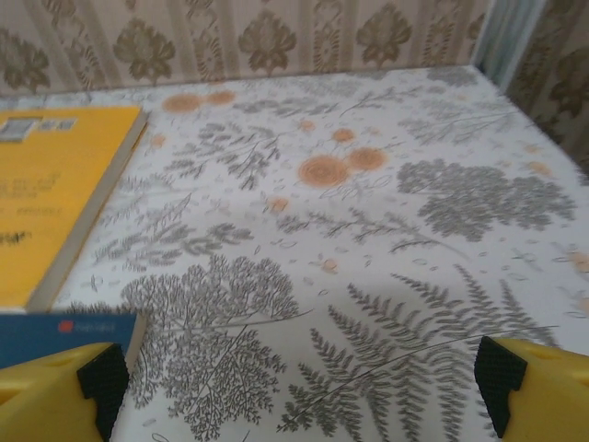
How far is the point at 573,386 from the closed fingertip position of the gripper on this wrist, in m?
0.057

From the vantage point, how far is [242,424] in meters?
0.171

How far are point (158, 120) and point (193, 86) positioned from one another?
70 millimetres

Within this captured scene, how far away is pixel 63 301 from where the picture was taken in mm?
217

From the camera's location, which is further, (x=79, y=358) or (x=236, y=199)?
(x=236, y=199)

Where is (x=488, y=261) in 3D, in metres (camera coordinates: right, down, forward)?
(0.126, 0.026, 0.235)

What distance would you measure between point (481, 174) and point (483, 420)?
19.2 cm

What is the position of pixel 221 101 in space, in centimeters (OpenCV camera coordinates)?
(-7.9, -12.4, 37.5)

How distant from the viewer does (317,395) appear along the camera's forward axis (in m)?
0.180

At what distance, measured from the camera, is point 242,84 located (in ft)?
1.308

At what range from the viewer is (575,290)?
219mm

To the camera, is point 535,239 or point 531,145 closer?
point 535,239

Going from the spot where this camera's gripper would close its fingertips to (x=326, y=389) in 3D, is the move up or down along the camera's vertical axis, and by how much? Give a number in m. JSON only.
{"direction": "down", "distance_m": 0.050}

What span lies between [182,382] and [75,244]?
0.125 m

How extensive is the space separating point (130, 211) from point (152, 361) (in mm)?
122

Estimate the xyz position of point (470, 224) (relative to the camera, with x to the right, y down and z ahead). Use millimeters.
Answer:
(124, 3, 257)

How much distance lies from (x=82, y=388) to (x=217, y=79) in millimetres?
426

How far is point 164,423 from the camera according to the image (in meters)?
0.172

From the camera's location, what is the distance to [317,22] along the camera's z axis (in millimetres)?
410

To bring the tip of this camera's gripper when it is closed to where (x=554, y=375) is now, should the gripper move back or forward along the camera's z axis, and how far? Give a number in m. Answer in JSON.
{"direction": "back", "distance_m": 0.025}

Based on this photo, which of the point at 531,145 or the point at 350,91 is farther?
the point at 350,91

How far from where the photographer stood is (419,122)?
347mm

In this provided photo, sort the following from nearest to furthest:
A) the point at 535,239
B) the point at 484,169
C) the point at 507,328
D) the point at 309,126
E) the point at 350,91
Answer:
1. the point at 507,328
2. the point at 535,239
3. the point at 484,169
4. the point at 309,126
5. the point at 350,91

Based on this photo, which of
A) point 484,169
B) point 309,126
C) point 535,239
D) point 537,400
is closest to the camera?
point 537,400

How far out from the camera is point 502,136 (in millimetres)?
329

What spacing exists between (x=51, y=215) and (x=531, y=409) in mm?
280

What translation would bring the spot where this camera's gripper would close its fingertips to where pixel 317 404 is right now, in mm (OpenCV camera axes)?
(9, 55, 84)
